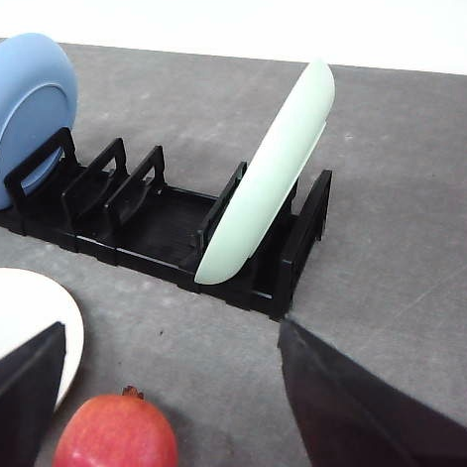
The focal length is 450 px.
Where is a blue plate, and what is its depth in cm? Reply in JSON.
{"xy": [16, 97], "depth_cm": 41.8}
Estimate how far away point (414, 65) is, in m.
0.65
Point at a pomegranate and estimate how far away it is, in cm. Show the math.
Location: (115, 431)
Endpoints: (66, 426), (170, 426)
Span in the image = 170 - 66 = 104 px
Actual span ~ 6.3 cm
Distance = focal length * actual span / span in the image = 450 * 6.3 / 104 = 27.3 cm
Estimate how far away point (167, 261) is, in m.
0.44
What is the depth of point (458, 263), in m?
0.40
